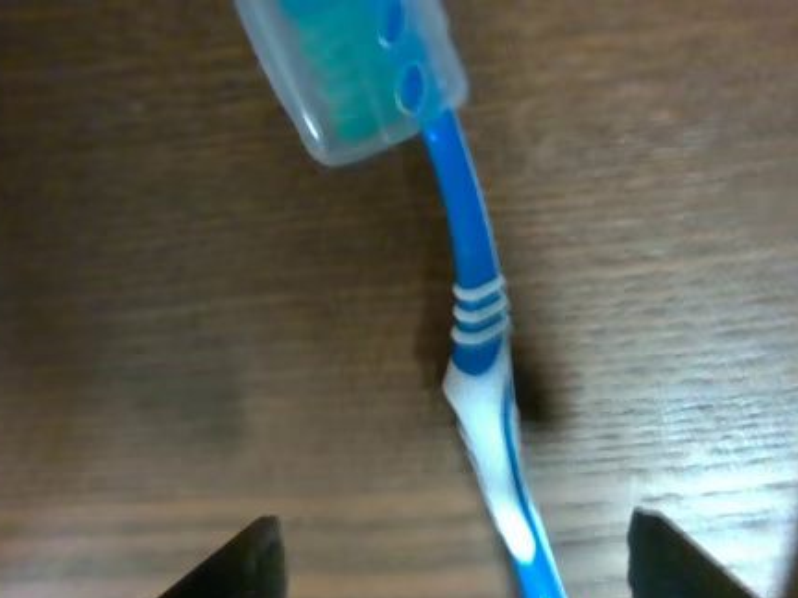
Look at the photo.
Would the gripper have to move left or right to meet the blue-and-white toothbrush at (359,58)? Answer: Left
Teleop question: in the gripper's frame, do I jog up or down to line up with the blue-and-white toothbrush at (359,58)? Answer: Up
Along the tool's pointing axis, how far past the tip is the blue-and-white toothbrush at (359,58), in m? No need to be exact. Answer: 0.03 m
